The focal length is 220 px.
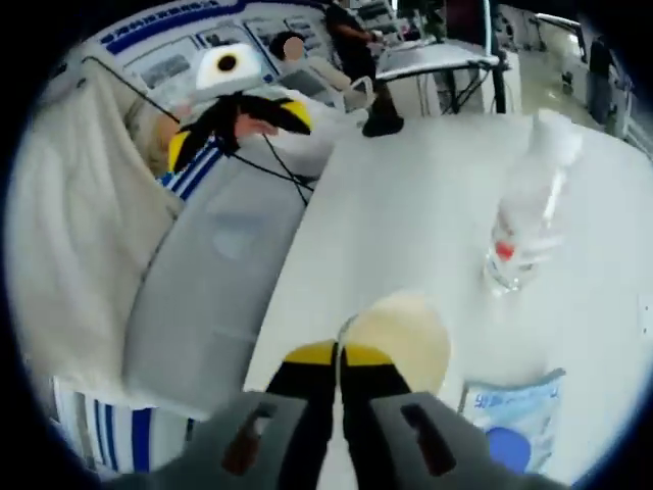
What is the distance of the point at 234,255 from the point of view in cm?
30.6

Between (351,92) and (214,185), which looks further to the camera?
(351,92)

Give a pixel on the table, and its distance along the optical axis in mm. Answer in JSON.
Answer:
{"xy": [408, 225], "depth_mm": 272}

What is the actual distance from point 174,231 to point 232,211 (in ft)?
0.333

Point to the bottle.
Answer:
[525,209]

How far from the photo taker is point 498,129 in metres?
0.296

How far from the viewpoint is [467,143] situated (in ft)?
1.015

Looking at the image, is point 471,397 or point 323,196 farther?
point 323,196

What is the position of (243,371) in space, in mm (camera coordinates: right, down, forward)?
(-144, 189, 269)

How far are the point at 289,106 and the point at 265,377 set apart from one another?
311 millimetres

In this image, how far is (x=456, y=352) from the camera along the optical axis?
0.167 meters

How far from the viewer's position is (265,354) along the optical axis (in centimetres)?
24.9

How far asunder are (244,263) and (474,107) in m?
2.253

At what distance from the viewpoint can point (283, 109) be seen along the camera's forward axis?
0.553 ft

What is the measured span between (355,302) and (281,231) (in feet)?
0.644

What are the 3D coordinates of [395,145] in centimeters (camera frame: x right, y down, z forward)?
(12.0, -20.9, 38.7)

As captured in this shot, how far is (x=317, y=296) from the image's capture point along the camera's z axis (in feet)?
0.884

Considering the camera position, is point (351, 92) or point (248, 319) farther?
point (351, 92)

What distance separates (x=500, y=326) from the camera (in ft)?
0.518
